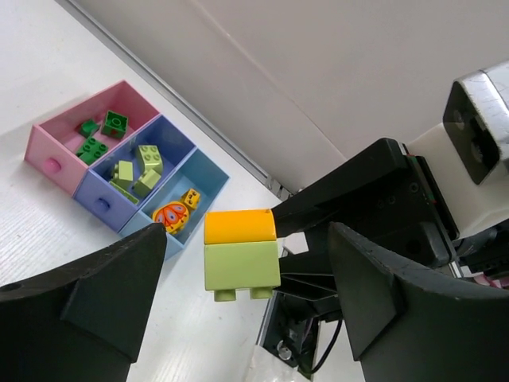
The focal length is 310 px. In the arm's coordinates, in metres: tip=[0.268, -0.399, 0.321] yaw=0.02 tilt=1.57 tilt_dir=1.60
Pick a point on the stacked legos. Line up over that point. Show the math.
Stacked legos: at (242, 247)
Spot straight below the gripper: (244, 229)
Offset right in the picture ≈ -0.006 m
Offset up in the picture ≈ -0.015 m
Picture right, in the arm's axes = (cos(yaw), sin(yaw)) = (cos(0.02), sin(0.02)) = (1.000, 0.020)
Picture up, in the arm's axes = (-sin(yaw), cos(yaw)) = (-0.020, 1.000)
Move = offset right * picture right + offset up * picture up = -0.006 * (1.000, 0.020) + (-0.015) * (-0.020, 1.000) = (-0.006, -0.015) m
Target = tip + move = (0.268, -0.399) + (-0.006, -0.015) = (0.262, -0.414) m
Length of the move = sqrt((-0.006)^2 + (-0.015)^2) = 0.016 m
Lined up to begin with (within 0.02 m)? 0.016 < 0.02, so yes
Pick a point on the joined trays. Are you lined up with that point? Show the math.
Joined trays: at (99, 198)
Spot straight below the gripper: (244, 229)
Offset right in the picture ≈ -0.043 m
Offset up in the picture ≈ 0.162 m
Picture right, in the arm's axes = (cos(yaw), sin(yaw)) = (cos(0.02), sin(0.02)) = (1.000, 0.020)
Picture up, in the arm's axes = (-sin(yaw), cos(yaw)) = (-0.020, 1.000)
Move = offset right * picture right + offset up * picture up = -0.043 * (1.000, 0.020) + 0.162 * (-0.020, 1.000) = (-0.046, 0.161) m
Target = tip + move = (0.268, -0.399) + (-0.046, 0.161) = (0.222, -0.238) m
Length of the move = sqrt((-0.046)^2 + 0.161^2) = 0.167 m
Lined up (within 0.02 m)? 0.167 >= 0.02, so no
